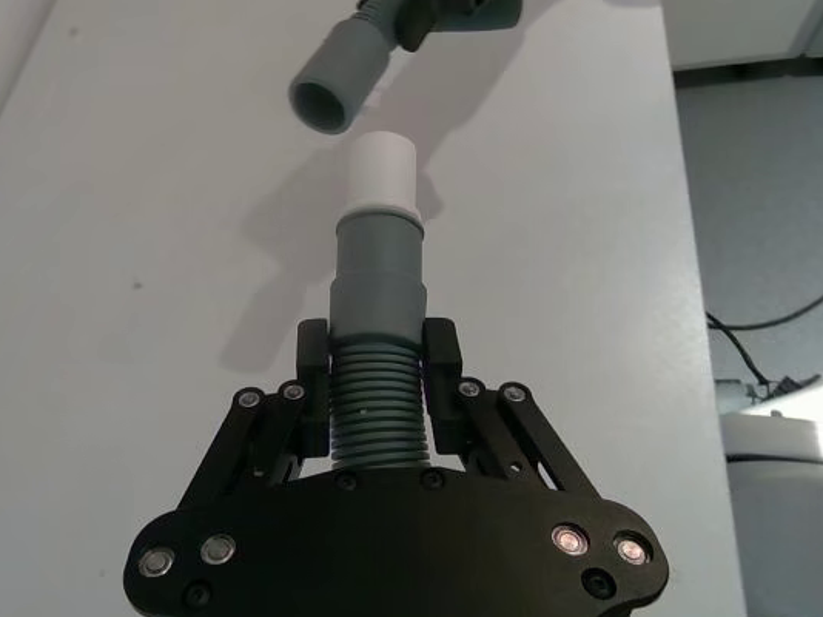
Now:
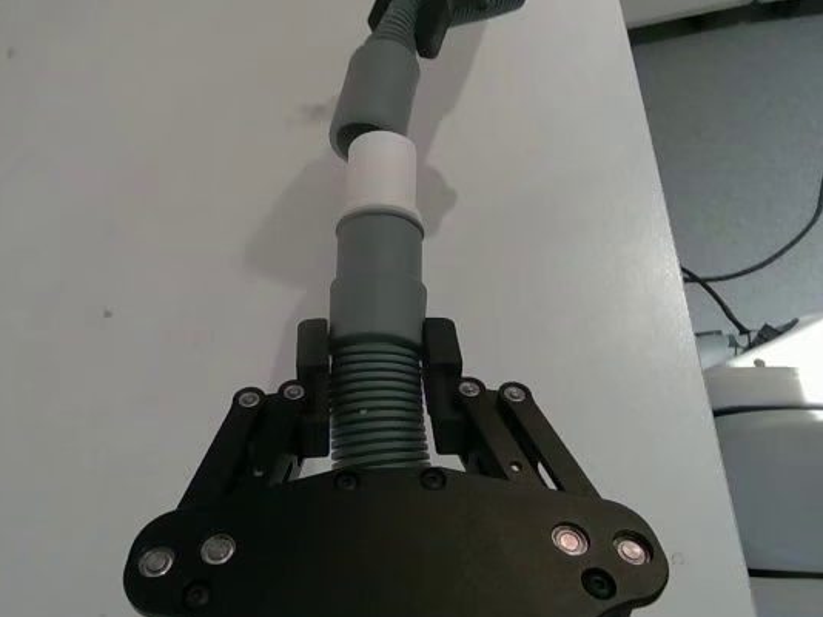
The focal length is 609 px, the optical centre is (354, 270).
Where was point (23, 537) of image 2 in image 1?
[36, 490]
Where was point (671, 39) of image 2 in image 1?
[713, 85]
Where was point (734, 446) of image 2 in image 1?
[743, 492]
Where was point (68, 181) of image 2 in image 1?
[114, 159]
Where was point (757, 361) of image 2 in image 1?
[774, 412]
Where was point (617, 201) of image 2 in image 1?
[644, 224]
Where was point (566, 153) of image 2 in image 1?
[597, 174]
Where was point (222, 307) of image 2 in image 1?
[249, 291]
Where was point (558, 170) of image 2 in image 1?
[588, 190]
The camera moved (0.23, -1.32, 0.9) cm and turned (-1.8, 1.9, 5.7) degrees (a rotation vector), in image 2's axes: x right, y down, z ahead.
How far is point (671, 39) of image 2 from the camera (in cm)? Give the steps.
In image 1: (713, 85)
Lens distortion: small
With the camera's turn undone = (713, 85) rotated by (1.8, -1.9, -5.7) degrees = (669, 34)
Disparity in y = 34 - 39 = -5 px, too small to triangulate
Depth by eye: about 121.9 cm
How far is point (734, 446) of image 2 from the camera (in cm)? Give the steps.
In image 1: (743, 492)
Lens distortion: small
With the camera's turn undone = (743, 492) rotated by (1.8, -1.9, -5.7) degrees = (730, 429)
Disparity in y = 429 - 446 = -17 px
Pixels from centre = 429 - 270 = 159 px
Depth = (focal length * move down - pixels from centre * move ahead) / disparity = (609 * (-1.32) - 159 * 0.9) / (-17) = (-803.88 - 143.1) / (-17) = -946.98 / (-17) = 55.7 cm
